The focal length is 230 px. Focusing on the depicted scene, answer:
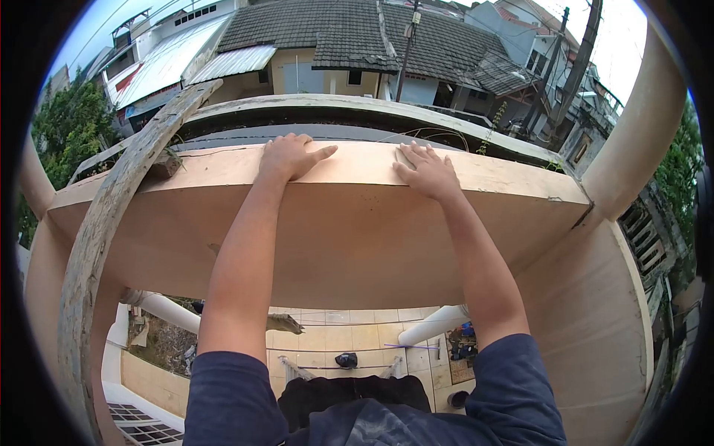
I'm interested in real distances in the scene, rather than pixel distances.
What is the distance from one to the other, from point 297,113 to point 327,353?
9.979 ft

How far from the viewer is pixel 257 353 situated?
9.08 inches

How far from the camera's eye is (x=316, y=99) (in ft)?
3.728

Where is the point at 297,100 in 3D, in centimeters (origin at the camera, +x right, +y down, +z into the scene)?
(-38.0, -69.5, 110.9)

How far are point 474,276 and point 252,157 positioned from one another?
48.2 centimetres

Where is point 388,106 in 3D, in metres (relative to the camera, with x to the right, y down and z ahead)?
(0.130, -0.636, 1.121)

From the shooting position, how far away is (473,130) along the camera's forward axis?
113.8 centimetres

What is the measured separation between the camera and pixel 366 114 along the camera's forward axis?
108.6cm

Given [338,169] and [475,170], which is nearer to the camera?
[338,169]

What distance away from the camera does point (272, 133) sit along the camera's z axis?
43.36 inches

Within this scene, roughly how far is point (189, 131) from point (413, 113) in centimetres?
131.6

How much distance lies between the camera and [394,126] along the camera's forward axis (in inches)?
43.43

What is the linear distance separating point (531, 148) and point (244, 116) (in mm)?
1821

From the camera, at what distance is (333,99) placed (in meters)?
1.146

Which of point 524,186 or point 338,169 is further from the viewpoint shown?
point 524,186

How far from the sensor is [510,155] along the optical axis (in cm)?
109.3

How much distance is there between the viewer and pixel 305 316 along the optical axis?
346.4 centimetres

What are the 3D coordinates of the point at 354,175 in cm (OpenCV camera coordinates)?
(-1.9, -9.1, 42.5)

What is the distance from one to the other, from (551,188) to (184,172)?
97.8cm

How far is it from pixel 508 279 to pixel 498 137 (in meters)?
1.173
